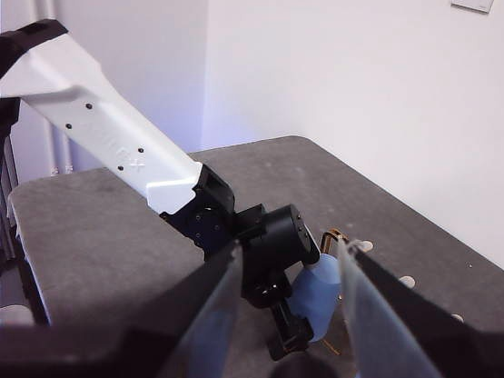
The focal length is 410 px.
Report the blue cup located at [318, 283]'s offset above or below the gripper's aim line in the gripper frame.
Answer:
22.7 centimeters down.
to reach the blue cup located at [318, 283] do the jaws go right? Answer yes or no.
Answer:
Yes.
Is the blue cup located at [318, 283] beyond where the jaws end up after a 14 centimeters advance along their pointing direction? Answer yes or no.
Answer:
Yes.
